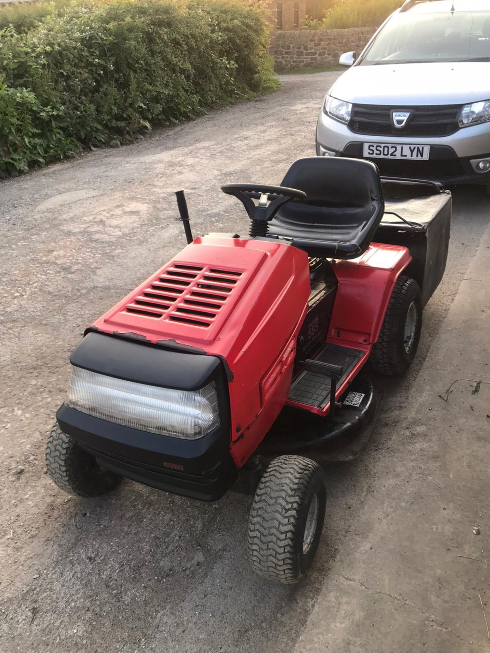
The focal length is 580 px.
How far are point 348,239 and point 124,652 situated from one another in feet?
6.91

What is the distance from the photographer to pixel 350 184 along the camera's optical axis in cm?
319

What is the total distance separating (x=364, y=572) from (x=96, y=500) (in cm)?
127

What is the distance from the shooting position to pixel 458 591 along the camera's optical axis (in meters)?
2.23

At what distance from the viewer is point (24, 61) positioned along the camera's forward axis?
806cm

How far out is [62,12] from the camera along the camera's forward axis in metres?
10.5

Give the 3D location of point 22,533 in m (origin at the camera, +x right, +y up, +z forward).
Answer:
(-1.00, -0.94, 2.61)

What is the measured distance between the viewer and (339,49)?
20.6m

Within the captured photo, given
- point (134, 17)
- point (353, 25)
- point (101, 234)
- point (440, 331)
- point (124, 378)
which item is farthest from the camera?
point (353, 25)

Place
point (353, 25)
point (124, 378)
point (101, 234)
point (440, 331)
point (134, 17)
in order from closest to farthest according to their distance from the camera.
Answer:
point (124, 378)
point (440, 331)
point (101, 234)
point (134, 17)
point (353, 25)

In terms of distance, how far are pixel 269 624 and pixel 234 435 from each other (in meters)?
0.72

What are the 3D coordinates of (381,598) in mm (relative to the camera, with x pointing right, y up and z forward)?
(523, -1045, 2219)

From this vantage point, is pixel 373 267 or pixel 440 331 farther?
pixel 440 331

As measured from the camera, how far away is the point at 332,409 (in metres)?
2.61

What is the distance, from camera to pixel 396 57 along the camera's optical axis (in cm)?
624

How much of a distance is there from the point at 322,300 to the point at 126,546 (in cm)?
151

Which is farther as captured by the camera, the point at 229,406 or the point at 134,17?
the point at 134,17

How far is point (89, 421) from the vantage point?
2.16 m

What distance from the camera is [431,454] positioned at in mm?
2907

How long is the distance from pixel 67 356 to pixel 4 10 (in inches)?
487

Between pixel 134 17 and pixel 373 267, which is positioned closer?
pixel 373 267

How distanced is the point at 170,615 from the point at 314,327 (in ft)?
4.92

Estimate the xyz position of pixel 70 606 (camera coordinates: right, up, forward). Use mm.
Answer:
(-689, -1105, 2282)
